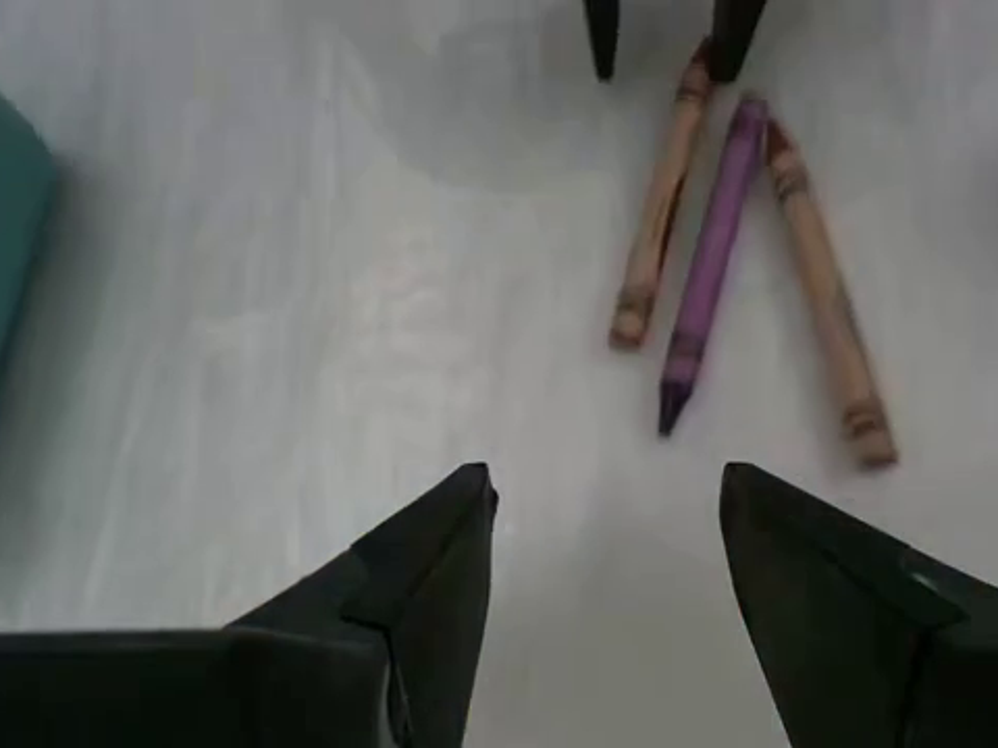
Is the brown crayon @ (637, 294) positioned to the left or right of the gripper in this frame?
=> Right.
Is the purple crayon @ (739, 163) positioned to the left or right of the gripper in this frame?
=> Right.
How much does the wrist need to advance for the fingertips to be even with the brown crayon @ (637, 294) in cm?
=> 6.6 cm.
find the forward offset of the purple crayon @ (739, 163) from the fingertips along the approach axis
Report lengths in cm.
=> 8.6 cm.
